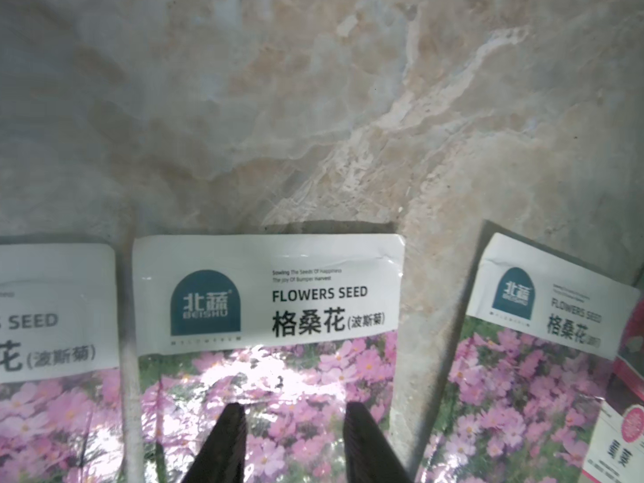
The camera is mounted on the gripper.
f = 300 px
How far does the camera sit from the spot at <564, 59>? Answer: About 16.7 cm.
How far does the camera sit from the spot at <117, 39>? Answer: About 10.0 cm.
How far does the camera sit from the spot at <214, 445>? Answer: About 7.0 cm.
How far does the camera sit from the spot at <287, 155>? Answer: About 12.4 cm.
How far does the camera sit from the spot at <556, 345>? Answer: About 18.3 cm.
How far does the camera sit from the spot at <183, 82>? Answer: About 10.9 cm.
